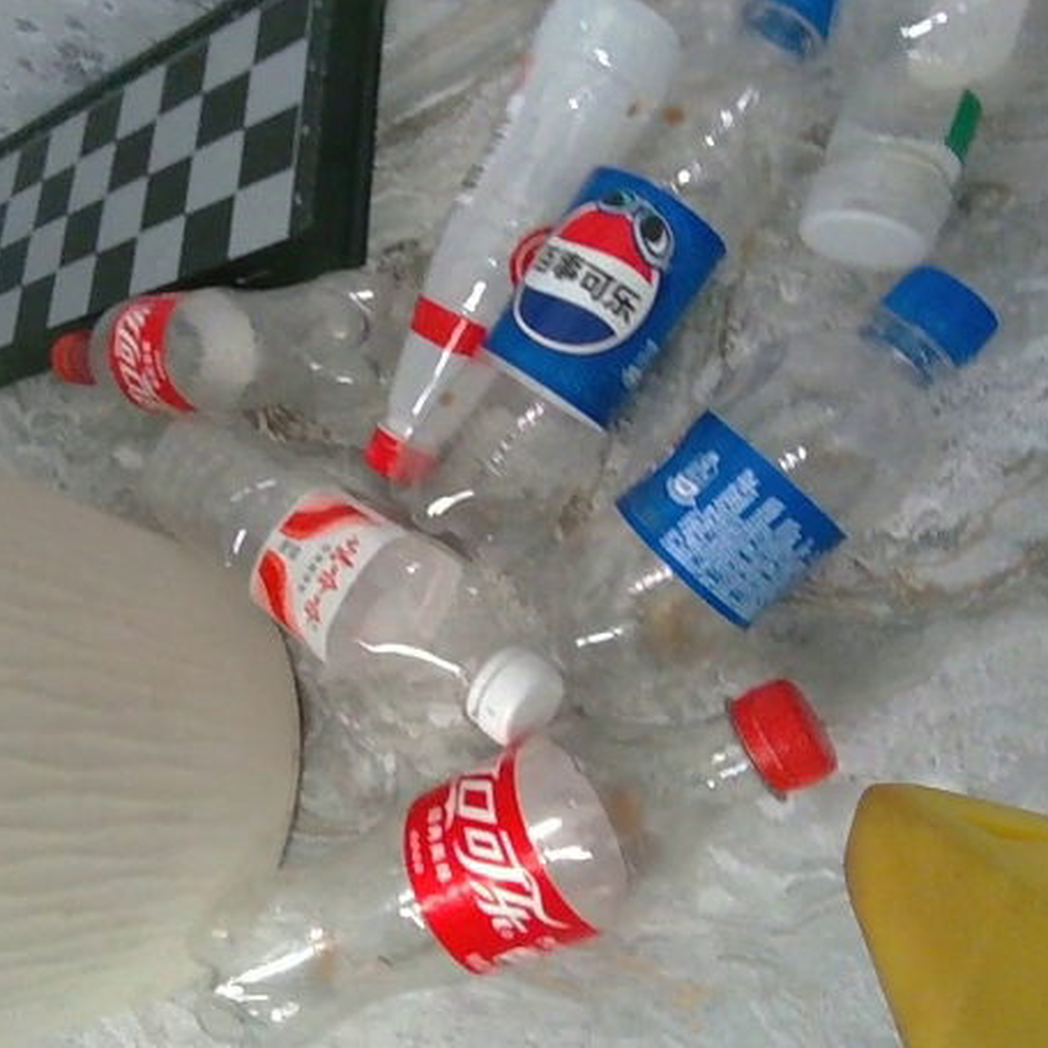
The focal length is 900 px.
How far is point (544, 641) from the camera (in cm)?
34.6
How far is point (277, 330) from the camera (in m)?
0.412
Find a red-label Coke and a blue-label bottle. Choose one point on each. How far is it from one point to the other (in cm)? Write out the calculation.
Red-label Coke: pixel (500, 887), depth: about 26.7 cm
Blue-label bottle: pixel (731, 521), depth: about 25.7 cm
Difference across the image: about 12.7 cm
Depth difference = 26.7 - 25.7 = 1.0 cm
Total distance = sqrt(difference across the image^2 + depth difference^2) = sqrt(12.7^2 + 1.0^2) = 12.7 cm
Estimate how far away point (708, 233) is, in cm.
30.6
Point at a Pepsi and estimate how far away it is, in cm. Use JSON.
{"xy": [604, 289], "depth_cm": 30.5}
